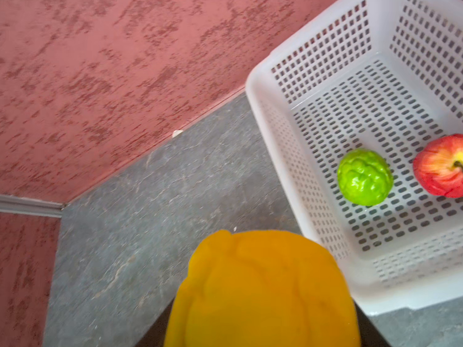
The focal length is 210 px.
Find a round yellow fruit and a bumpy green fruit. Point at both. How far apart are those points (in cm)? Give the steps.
Round yellow fruit: pixel (263, 295), depth ≈ 6.7 cm
Bumpy green fruit: pixel (365, 176), depth ≈ 25.5 cm
Difference in the image plane ≈ 13.4 cm
Depth difference = 25.5 − 6.7 = 18.8 cm
Straight-line distance = √(difference in the image plane² + depth difference²) = √(13.4² + 18.8²) = 23.1 cm
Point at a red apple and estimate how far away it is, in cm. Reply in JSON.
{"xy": [455, 165], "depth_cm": 22.1}
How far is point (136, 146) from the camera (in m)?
0.597
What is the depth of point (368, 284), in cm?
22.1
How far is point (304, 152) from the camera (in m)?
0.369
